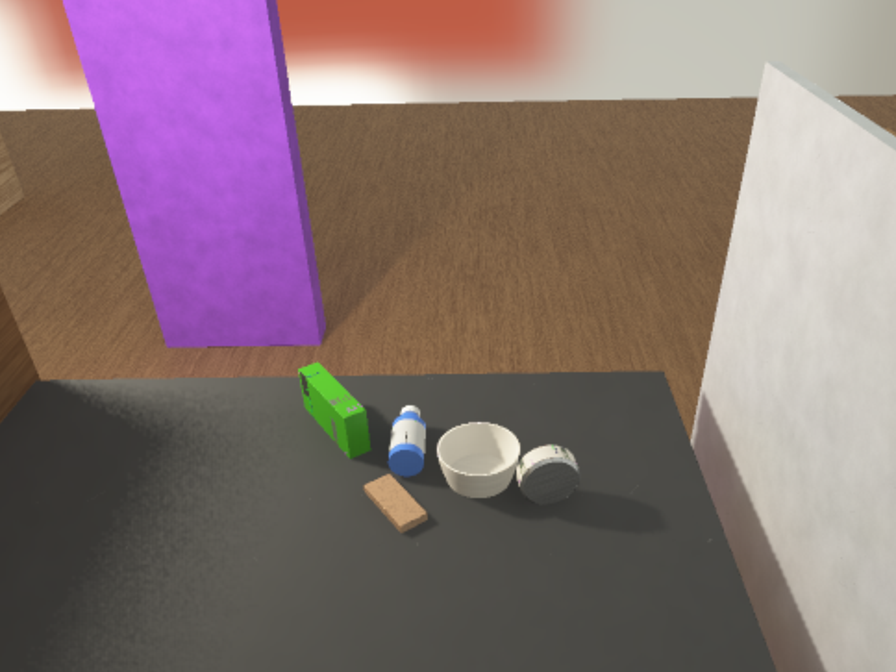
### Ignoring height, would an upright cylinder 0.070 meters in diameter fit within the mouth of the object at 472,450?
Yes

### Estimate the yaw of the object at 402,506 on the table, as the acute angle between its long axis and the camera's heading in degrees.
33

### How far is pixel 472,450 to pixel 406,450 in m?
0.113

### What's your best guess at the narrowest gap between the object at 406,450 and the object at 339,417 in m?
0.034

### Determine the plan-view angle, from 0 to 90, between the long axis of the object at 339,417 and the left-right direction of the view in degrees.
56

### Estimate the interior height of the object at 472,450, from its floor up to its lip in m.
0.050

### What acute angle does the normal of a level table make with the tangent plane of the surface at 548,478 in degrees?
0

